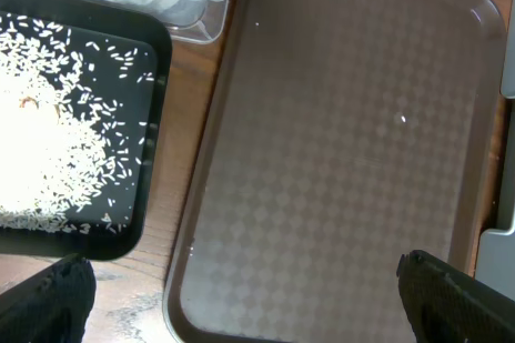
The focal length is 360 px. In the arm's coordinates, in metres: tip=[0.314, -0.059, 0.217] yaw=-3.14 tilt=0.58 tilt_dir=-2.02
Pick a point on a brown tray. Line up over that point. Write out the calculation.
Brown tray: pixel (343, 160)
Where the gripper would land: (170, 196)
Error right in the picture ≈ 0.167 m
Error up in the picture ≈ 0.035 m
Picture right, in the arm's axes = (cos(yaw), sin(yaw)) = (cos(-3.14), sin(-3.14)) = (-1.000, -0.002)
Picture up, in the arm's axes = (-sin(yaw), cos(yaw)) = (0.002, -1.000)
Move = error right · picture right + error up · picture up = 0.167 · (-1.000, -0.002) + 0.035 · (0.002, -1.000) = (-0.167, -0.035) m
Target = tip + move = (0.314, -0.059) + (-0.167, -0.035) = (0.147, -0.094) m
Distance to move = √((-0.167)² + (-0.035)²) = 0.171 m
Lined up already (within 0.02 m)? 0.171 ≥ 0.02, so no
